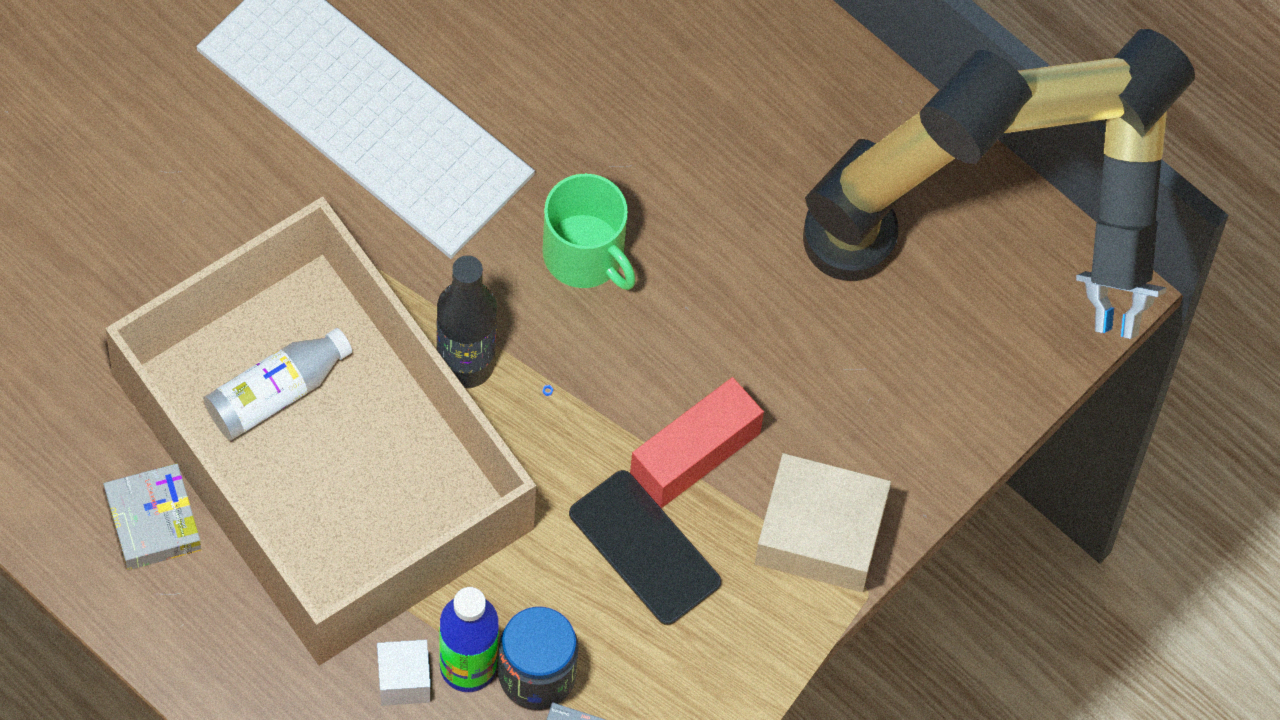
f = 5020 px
- I'm wondering how far the jar at [538, 658] is from the box at [822, 522]. Roughly is fine. Say it as you would aloud.
- thirty-three centimetres
- If you stretched a string from the cube at [403, 672] straight to the bottle at [274, 383], how long would it be? Roughly is fine. Say it as you would aloud.
- thirty-three centimetres
- Can you tell how far the box at [822, 522] is from the camera? Roughly is fine. Say it as you would aloud.
- five hundred two centimetres
- Could you estimate how far the bottle at [274, 383] is from the camera? Roughly is fine. Say it as you would aloud.
- five hundred six centimetres
- Can you tell how far the jar at [538, 658] is from the camera? Roughly is fine. Say it as you would aloud.
- four hundred ninety-one centimetres
- Along the viewing direction, how far away is the cube at [403, 672]? Roughly is fine. Say it as you would aloud.
- four hundred ninety-five centimetres
- Tell me the distance from the viewpoint to the point at [813, 44]. Roughly is fine. Say it as you would aloud.
- five hundred thirty centimetres
- camera to the point at [628, 375] distance pls
Roughly is fine. Say it as you would aloud.
- five hundred fourteen centimetres
